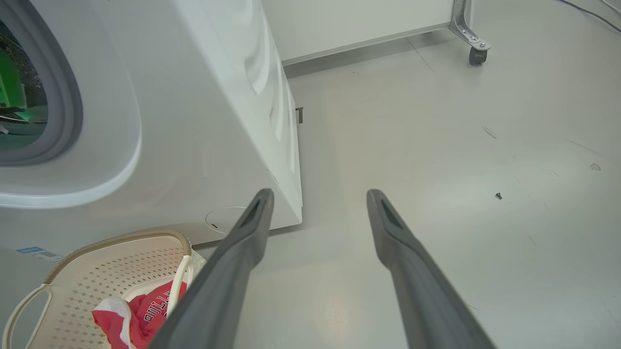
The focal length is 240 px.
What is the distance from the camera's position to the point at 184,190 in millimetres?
337

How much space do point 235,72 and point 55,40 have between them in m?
0.153

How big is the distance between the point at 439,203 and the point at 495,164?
0.152 metres

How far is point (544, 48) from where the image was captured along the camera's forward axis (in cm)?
67.3

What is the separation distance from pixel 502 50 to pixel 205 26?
880 millimetres

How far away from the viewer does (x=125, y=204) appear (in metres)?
0.347

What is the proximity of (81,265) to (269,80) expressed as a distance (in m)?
0.450

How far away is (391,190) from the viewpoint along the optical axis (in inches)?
19.34

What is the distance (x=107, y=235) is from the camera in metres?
0.408

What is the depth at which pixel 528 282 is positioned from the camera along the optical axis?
340 mm

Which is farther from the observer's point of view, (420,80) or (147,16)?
(420,80)

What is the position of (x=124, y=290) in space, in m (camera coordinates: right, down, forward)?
(-0.359, 0.227, 0.456)

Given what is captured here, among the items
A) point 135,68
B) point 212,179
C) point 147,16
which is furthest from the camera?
point 212,179

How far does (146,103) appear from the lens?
0.752 feet

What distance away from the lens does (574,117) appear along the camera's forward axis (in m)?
0.503

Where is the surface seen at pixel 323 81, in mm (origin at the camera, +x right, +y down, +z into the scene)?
(49, -308, 796)

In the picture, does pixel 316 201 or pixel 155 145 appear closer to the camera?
pixel 155 145

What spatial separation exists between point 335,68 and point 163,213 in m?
0.712

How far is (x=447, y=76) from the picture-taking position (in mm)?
683

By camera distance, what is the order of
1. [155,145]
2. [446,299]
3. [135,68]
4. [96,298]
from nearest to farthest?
[446,299] → [135,68] → [155,145] → [96,298]

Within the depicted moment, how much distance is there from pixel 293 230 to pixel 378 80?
54.5 cm

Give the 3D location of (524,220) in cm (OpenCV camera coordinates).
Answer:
(36.7, 7.9, 39.7)

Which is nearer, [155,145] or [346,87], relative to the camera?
[155,145]
